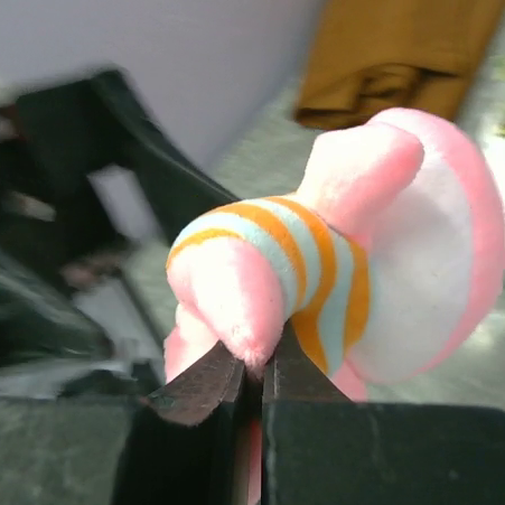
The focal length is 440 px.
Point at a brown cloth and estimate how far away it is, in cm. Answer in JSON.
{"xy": [383, 55], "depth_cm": 49.9}
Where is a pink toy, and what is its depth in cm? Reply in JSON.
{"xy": [380, 258], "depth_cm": 15.4}
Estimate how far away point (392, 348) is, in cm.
16.3
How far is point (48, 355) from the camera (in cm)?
15.4
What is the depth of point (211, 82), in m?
0.634
